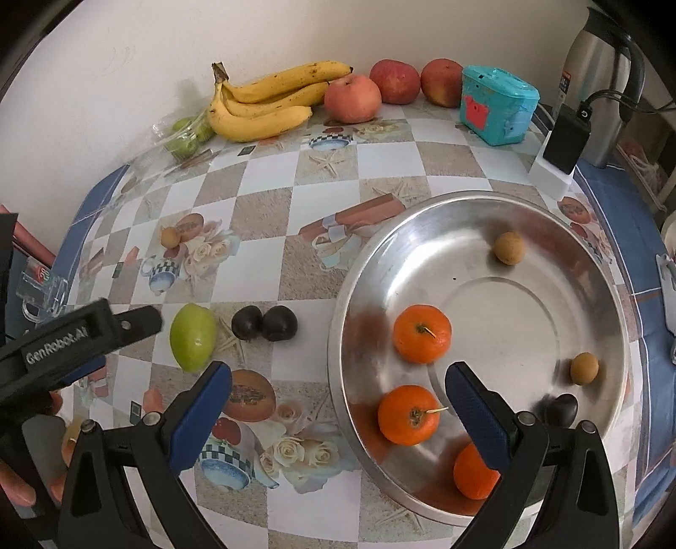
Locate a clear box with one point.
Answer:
[185, 135]

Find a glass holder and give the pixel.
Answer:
(42, 287)

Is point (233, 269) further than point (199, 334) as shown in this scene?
Yes

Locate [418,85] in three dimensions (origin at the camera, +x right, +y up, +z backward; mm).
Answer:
(112, 282, -261)

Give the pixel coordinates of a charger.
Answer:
(564, 139)

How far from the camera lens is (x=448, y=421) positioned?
143 millimetres

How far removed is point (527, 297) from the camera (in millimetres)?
163

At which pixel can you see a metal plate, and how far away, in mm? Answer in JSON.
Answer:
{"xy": [485, 304], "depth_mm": 169}

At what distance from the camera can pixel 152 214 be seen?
0.287m

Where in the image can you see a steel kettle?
(599, 85)

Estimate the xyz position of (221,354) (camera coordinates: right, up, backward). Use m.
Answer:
(-0.092, -0.052, -0.189)

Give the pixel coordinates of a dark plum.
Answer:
(560, 409)

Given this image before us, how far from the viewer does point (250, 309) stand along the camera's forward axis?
0.180 meters

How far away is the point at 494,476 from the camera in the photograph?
94 millimetres

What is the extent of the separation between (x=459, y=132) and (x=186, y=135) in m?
0.380

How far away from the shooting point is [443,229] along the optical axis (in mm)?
183

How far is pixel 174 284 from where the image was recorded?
22.8 cm

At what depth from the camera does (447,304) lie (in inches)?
6.88

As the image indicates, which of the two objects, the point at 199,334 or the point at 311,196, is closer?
the point at 199,334

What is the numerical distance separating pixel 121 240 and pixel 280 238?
280 mm

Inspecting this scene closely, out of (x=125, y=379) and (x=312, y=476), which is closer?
(x=312, y=476)

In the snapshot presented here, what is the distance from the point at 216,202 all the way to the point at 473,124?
32.3cm

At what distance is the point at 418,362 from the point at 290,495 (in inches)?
5.10
